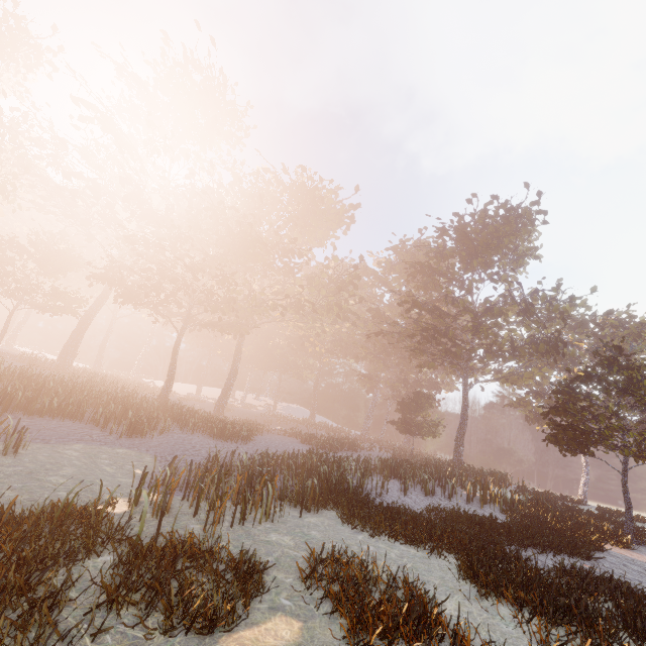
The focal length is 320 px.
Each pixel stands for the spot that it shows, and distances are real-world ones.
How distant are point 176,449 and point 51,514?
496 inches

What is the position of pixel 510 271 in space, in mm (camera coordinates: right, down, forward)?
(18677, -5185, 32219)

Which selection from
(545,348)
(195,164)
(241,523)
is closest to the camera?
(241,523)

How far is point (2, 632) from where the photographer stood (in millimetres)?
3473

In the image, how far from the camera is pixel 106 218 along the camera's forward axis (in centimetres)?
3391

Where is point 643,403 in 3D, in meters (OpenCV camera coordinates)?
(14.60, 3.65, 14.71)

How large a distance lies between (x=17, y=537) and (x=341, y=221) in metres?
48.7

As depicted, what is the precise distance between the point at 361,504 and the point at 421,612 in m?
7.42

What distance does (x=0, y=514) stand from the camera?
6230 millimetres

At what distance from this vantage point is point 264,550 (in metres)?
7.14

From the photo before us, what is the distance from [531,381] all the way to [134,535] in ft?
121

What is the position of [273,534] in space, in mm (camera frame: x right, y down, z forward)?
(-1263, 5345, 8164)

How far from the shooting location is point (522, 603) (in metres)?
6.24

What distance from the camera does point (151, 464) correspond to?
1525cm

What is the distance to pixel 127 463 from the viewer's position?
1442 cm

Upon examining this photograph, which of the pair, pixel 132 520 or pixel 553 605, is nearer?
pixel 553 605

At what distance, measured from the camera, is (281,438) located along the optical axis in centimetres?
3497

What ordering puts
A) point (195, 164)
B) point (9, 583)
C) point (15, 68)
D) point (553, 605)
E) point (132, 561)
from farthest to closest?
point (195, 164), point (15, 68), point (553, 605), point (132, 561), point (9, 583)

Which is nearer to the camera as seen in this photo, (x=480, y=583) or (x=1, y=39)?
(x=480, y=583)

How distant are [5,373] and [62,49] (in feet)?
96.5

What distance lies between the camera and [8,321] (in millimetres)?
32406

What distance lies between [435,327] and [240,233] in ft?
72.0

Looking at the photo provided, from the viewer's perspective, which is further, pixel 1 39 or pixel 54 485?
pixel 1 39
